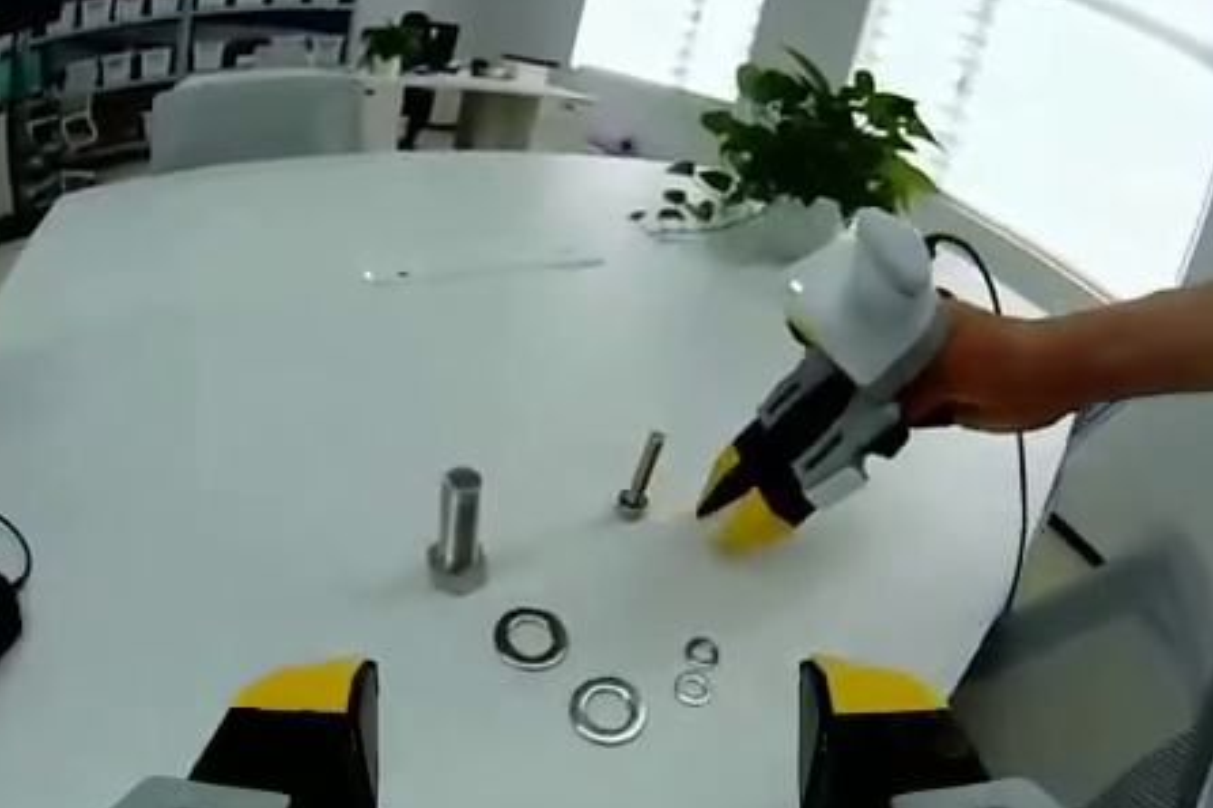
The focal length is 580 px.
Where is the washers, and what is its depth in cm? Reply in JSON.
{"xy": [528, 640], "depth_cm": 27.2}
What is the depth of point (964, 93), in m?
1.766
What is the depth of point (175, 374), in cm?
37.0
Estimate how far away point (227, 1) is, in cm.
320.8
